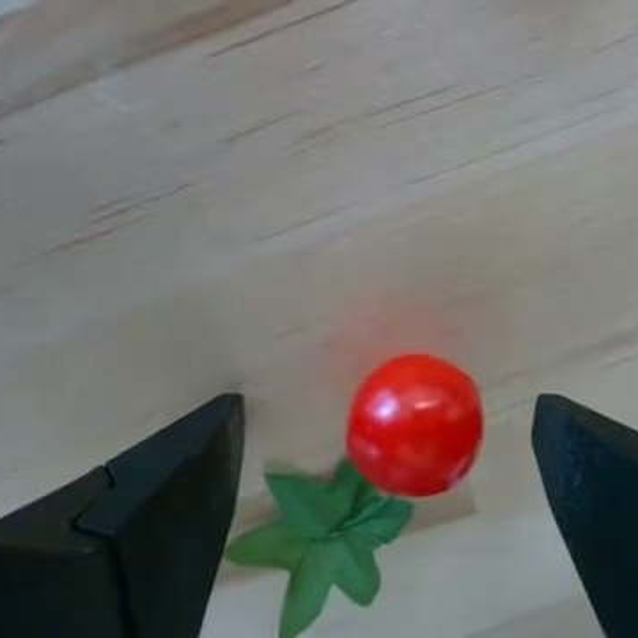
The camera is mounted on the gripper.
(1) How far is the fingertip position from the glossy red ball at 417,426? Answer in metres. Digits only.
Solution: 0.013
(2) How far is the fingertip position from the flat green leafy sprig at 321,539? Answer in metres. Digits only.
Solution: 0.035
